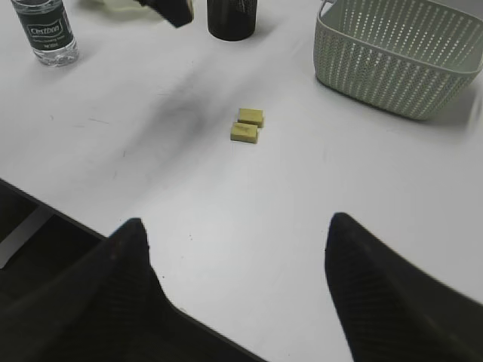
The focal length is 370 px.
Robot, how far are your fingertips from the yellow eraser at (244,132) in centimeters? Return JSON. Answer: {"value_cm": 32.9}
